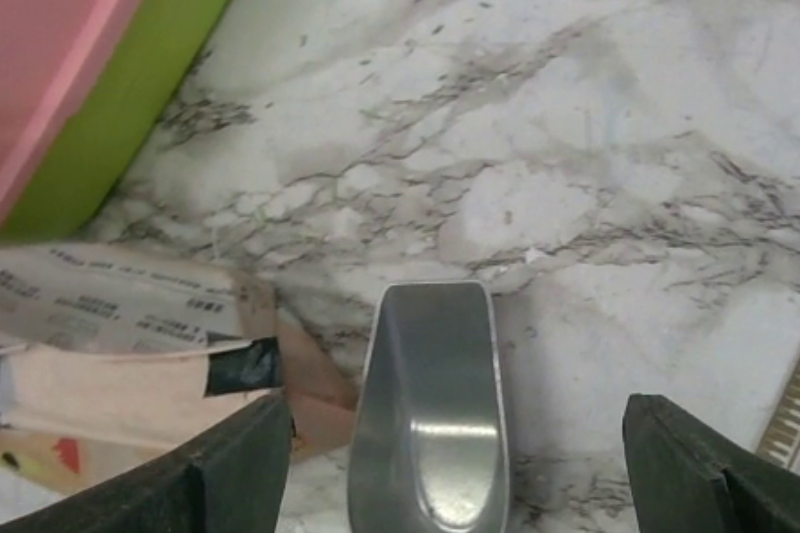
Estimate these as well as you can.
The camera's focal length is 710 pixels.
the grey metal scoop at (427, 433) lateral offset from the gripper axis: 2 centimetres to the left.
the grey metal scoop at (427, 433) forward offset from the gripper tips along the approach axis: 10 centimetres.
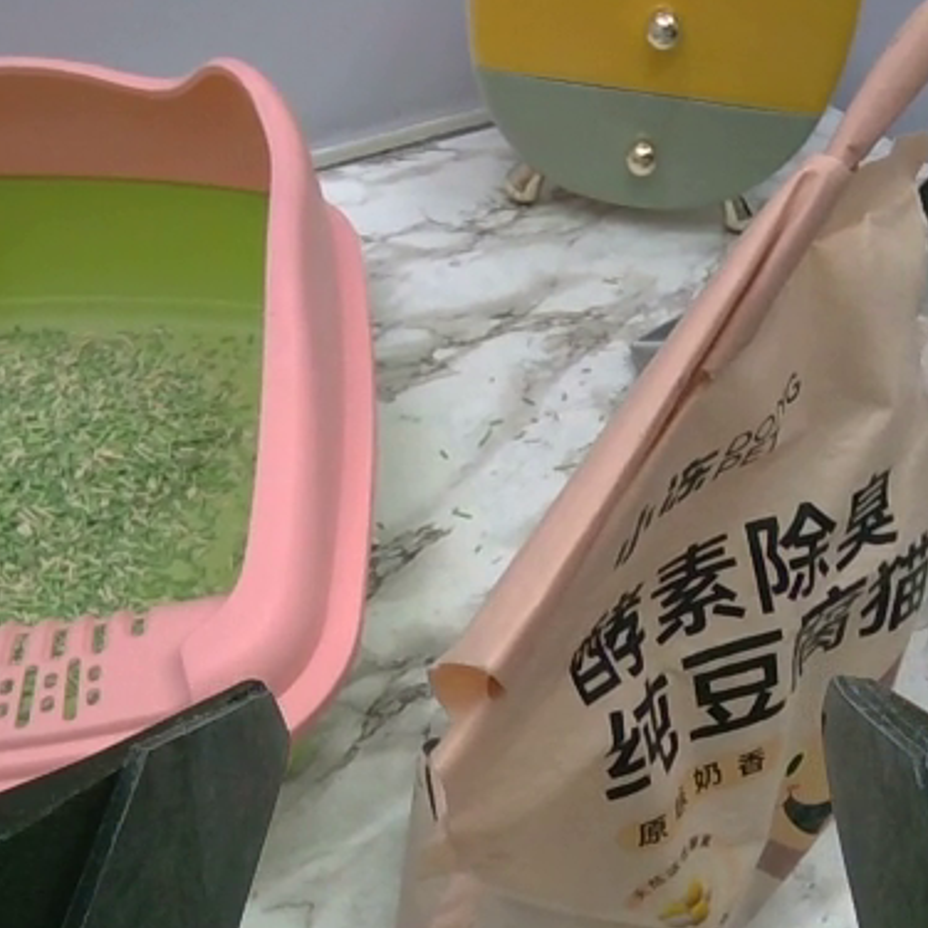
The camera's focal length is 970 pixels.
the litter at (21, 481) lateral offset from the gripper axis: 26 centimetres to the left.
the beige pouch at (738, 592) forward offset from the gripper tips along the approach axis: 6 centimetres.
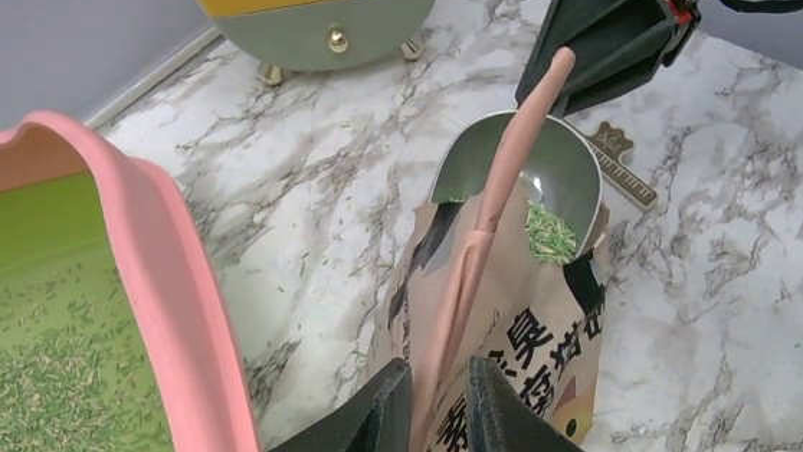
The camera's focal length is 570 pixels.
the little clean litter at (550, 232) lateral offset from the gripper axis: 5 centimetres to the right.
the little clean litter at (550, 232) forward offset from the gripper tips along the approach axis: 12 centimetres.
